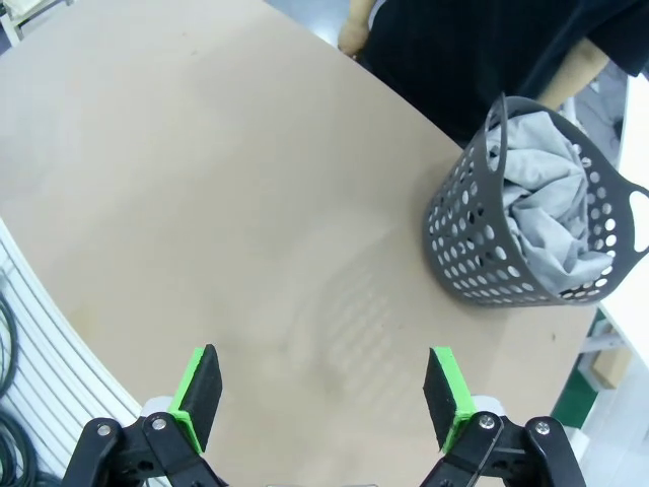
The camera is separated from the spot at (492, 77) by 19.2 in.
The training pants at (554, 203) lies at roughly 13.7 in from the camera.
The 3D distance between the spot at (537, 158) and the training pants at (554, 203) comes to 2.1 in.
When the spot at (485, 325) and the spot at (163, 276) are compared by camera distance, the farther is the spot at (485, 325).
